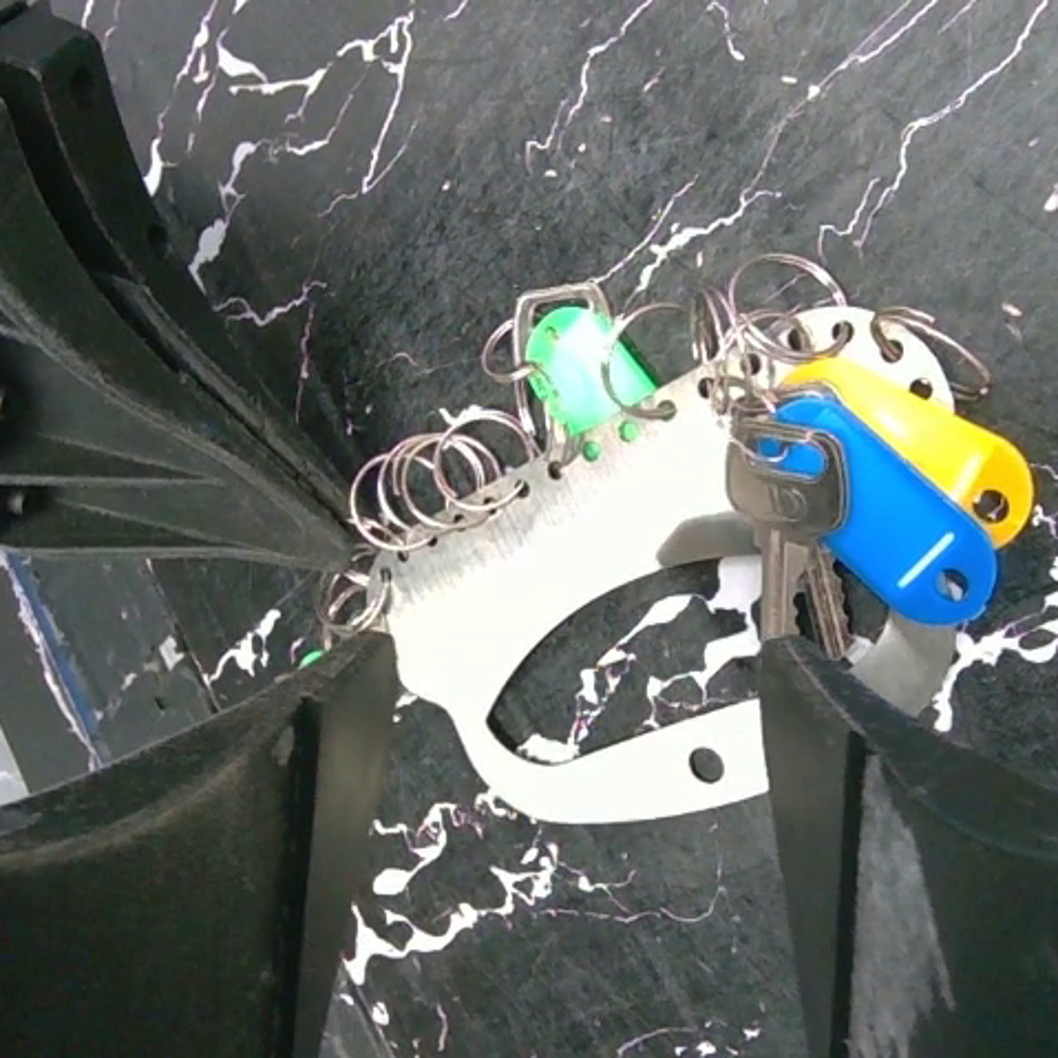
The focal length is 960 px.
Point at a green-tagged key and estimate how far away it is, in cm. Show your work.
Position in the image: (570, 341)
Opposite edges: (538, 395), (622, 338)
Apparent size = sqrt((622 - 538)^2 + (395 - 338)^2) = 102 px
Real size: about 2.2 cm
Distance = focal length * real size / apparent size = 960 * 2.2 / 102 = 20.7 cm
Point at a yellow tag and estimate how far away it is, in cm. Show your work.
Position in the image: (961, 458)
Opposite edges: (820, 358), (1031, 516)
Apparent size = sqrt((1031 - 820)^2 + (516 - 358)^2) = 264 px
Real size: about 4.3 cm
Distance = focal length * real size / apparent size = 960 * 4.3 / 264 = 15.6 cm
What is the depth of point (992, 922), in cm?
7.0
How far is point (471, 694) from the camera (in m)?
0.231
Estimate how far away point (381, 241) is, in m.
0.233
